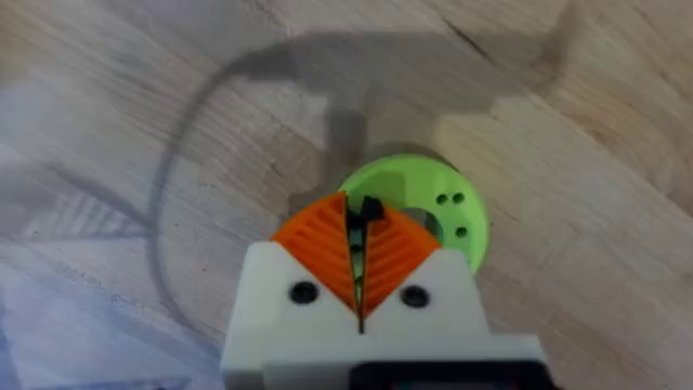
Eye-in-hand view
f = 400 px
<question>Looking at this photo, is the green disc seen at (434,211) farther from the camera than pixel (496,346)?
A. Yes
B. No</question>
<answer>A</answer>
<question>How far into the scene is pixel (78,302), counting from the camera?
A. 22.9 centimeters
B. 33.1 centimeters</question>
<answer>A</answer>
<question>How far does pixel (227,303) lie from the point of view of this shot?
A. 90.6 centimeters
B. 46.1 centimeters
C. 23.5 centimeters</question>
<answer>C</answer>
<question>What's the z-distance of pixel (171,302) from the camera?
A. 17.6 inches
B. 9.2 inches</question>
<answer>B</answer>
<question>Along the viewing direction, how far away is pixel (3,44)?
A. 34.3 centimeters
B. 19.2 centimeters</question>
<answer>B</answer>
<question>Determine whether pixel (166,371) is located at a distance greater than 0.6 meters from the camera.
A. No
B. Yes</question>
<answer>A</answer>
